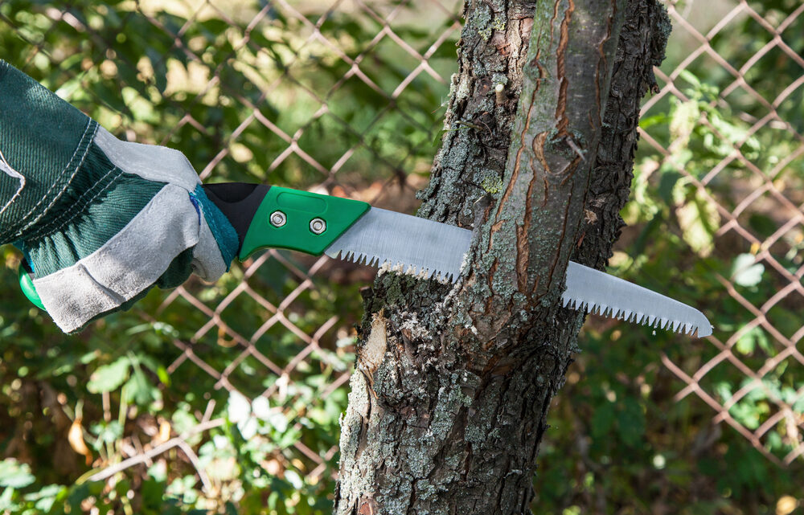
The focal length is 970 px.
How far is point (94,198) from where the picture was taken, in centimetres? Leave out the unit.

46.0

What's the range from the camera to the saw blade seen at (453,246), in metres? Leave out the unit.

0.482

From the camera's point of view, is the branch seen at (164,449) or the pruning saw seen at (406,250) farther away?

branch

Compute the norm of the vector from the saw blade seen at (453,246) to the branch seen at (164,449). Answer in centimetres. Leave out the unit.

35.2

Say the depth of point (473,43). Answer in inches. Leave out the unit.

19.1

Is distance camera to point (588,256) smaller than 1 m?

yes

